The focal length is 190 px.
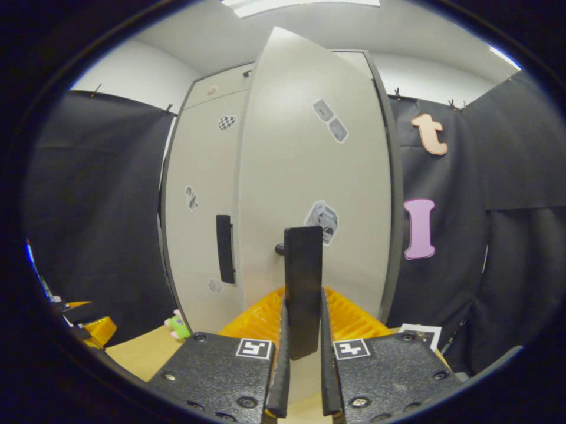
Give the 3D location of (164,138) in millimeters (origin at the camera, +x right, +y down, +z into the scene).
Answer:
(-764, -522, 937)

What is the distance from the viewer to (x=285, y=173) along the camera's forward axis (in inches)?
11.44

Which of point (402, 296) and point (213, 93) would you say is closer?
point (213, 93)

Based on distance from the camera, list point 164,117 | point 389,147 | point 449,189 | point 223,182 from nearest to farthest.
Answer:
point 389,147 < point 223,182 < point 449,189 < point 164,117

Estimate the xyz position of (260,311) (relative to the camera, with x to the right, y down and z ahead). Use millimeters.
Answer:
(-15, 68, 100)

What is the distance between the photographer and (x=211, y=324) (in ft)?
1.311

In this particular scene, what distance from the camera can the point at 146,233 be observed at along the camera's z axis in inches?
34.19

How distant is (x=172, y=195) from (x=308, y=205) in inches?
13.15

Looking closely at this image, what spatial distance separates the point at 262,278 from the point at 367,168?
0.275m

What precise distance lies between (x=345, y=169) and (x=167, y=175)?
16.43 inches

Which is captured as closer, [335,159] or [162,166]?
[335,159]

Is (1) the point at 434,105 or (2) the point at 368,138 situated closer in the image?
(2) the point at 368,138

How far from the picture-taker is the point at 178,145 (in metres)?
0.404

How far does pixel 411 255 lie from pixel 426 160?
51.6 centimetres

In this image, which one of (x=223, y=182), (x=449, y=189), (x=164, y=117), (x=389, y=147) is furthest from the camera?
(x=164, y=117)

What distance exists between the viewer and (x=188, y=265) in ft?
1.305

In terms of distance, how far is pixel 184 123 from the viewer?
40.4cm

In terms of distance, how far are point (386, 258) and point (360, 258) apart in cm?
4.5

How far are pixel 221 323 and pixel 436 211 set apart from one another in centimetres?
95.8

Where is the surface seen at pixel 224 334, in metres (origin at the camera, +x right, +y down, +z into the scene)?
(-0.031, 0.068, 0.072)

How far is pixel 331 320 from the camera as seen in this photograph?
3.39 inches

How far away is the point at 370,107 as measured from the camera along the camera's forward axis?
267mm

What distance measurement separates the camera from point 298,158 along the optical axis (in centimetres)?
28.7
